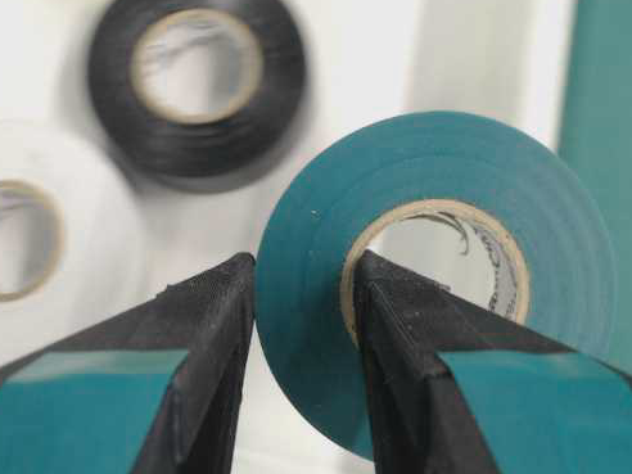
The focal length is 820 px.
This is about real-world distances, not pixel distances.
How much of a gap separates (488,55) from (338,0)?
5.5cm

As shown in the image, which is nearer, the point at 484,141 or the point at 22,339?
the point at 484,141

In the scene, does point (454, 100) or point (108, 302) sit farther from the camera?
point (454, 100)

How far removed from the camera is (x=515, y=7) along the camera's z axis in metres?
0.239

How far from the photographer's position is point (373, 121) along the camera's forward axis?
0.861 feet

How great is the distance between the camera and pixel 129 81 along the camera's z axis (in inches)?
9.72

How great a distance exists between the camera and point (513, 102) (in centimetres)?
22.5

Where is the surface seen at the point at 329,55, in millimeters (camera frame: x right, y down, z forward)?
(4, -59, 268)

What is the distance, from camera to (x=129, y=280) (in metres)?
0.242

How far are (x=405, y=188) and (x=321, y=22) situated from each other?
14.7 cm

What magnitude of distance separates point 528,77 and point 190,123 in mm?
97

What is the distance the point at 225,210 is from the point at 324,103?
4.7 cm

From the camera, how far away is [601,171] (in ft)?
0.840

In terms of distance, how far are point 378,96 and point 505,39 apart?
0.044 m

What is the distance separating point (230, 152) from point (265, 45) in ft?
0.116

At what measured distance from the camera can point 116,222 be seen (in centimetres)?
24.3

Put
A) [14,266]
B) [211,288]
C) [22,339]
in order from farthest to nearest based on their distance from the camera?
[14,266] > [22,339] > [211,288]

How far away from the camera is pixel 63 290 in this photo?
238 millimetres

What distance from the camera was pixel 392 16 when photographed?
270 millimetres

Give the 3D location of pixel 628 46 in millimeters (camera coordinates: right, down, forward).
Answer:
(100, -61, 265)

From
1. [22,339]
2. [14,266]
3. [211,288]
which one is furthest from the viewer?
[14,266]

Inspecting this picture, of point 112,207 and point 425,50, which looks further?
point 425,50

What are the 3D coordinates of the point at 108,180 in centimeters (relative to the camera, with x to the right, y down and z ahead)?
(-6.2, -1.7, 24.4)
